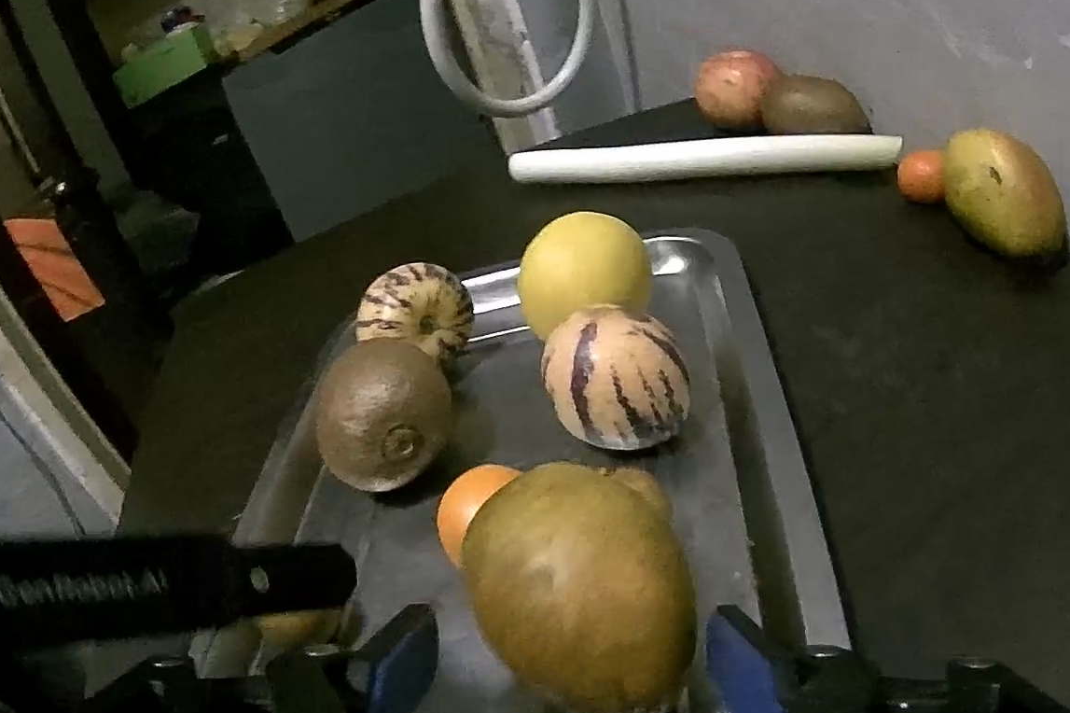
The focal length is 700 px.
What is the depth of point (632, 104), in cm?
73.2
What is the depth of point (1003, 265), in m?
0.268
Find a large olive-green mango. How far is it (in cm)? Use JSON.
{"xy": [579, 594], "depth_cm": 11.8}
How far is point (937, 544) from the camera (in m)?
0.186
